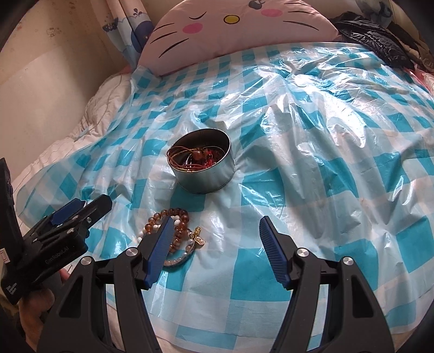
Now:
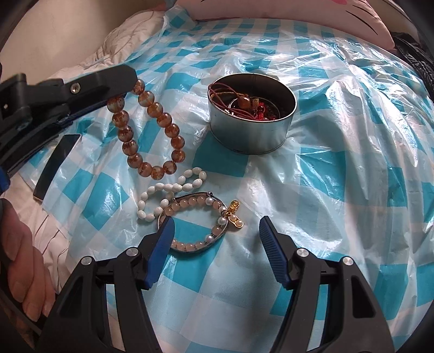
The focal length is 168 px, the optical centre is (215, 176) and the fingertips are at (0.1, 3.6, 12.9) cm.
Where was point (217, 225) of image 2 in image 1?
[188, 244]
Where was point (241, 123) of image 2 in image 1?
[193, 175]
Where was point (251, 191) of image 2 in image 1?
[208, 219]
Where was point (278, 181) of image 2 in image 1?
[226, 207]
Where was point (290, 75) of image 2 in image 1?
[235, 115]
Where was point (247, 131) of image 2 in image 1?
[199, 178]
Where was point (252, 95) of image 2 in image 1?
[203, 146]
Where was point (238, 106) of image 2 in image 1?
[193, 159]
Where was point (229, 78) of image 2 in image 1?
[182, 139]
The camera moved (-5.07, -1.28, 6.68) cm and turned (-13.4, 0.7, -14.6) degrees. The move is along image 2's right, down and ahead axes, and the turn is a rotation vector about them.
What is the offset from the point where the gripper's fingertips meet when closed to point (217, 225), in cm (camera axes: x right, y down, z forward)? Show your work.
Same point in image 1: (188, 244)
Lens distortion: too large to triangulate
Estimated depth ≈ 13.6 cm
Right of the camera = (x − centre x) × depth ÷ focal length = (217 − 215) × 13.6 ÷ 168 = 0.2 cm
Down from the camera = (y − centre y) × depth ÷ focal length = (225 − 176) × 13.6 ÷ 168 = 4.0 cm
Offset = (right, down, depth) − fingertips = (0.2, 4.0, 13.6) − (0.1, 3.6, 12.9) = (0.1, 0.4, 0.7) cm
Between the fingers? maybe
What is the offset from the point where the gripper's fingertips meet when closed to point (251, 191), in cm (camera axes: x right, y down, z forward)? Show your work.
Same point in image 1: (208, 219)
Lens distortion: small
With the camera's turn undone = (208, 219) rotated by (13.4, -0.7, 14.6) degrees = (201, 176)
Disparity in x = 201 − 251 = -50 px
Pixels from centre = 201 − 215 = -14 px
Depth = (focal length × move right − pixels from centre × move ahead) ÷ disparity = (168 × (-5.07) − (-14) × 6.68) ÷ (-50) = (-851.76 − (-93.52)) ÷ (-50) = -758.24 ÷ (-50) = 15.2 cm
Right of the camera = (x − centre x) × depth ÷ focal length = (251 − 215) × 15.2 ÷ 168 = 3.3 cm
Down from the camera = (y − centre y) × depth ÷ focal length = (191 − 176) × 15.2 ÷ 168 = 1.4 cm
Offset = (right, down, depth) − fingertips = (3.3, 1.4, 15.2) − (0.1, 3.6, 12.9) = (3.2, -2.2, 2.3) cm
Between the fingers? no
